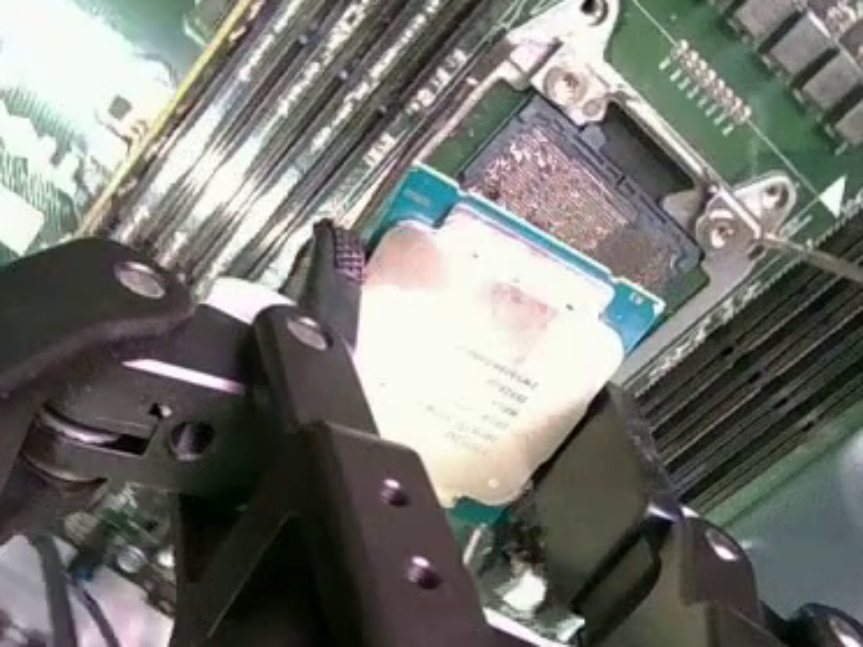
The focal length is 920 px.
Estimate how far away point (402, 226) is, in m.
0.14
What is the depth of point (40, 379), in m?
0.09
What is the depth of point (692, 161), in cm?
18.9
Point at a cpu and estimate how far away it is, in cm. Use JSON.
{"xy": [492, 353], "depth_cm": 14.8}
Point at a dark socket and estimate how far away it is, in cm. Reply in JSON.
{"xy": [597, 191], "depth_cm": 19.5}
